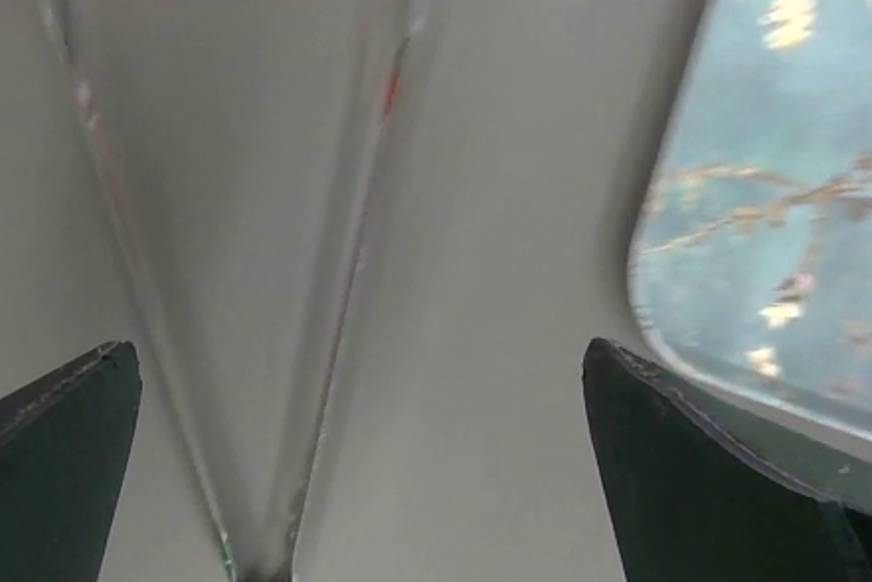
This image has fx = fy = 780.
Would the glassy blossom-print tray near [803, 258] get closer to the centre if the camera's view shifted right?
Yes.

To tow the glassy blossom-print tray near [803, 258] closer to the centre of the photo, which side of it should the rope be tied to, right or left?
Left.

